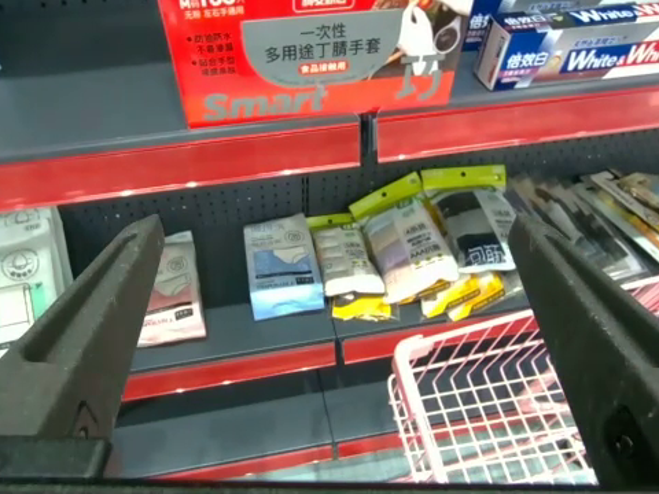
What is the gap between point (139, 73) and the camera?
0.444m

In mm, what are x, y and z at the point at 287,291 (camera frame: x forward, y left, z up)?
(721, 68, -71)

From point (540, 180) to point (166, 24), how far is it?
2.714 feet

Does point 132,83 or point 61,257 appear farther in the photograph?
point 61,257

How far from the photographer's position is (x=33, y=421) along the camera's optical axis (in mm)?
64

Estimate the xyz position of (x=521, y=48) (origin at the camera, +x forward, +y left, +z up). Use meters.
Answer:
(0.404, -0.164, 0.171)

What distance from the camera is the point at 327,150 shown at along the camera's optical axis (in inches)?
15.61

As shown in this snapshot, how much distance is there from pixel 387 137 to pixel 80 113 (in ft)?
0.898

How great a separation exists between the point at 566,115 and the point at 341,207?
47.0 centimetres

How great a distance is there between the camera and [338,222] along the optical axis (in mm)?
859

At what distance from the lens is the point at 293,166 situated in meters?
0.396

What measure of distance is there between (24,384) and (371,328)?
0.680 meters

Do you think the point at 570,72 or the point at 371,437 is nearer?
the point at 570,72

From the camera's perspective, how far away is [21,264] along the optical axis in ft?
2.172

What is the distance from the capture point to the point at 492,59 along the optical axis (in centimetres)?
41.8

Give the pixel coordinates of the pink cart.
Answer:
[507, 398]

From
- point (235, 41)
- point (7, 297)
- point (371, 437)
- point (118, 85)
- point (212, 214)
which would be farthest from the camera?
point (371, 437)

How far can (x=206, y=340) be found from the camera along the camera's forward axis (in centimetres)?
70.5
